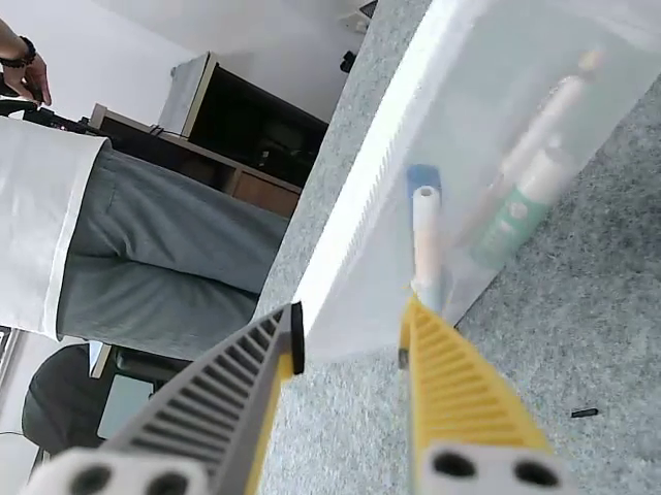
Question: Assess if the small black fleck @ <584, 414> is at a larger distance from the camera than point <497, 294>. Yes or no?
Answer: no

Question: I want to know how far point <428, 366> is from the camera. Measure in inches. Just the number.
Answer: 4.1

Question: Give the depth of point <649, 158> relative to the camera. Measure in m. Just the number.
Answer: 0.237

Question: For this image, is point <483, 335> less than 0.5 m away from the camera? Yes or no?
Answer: yes

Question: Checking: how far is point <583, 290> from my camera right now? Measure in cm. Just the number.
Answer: 24.4

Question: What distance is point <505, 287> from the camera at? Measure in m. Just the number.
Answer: 0.284

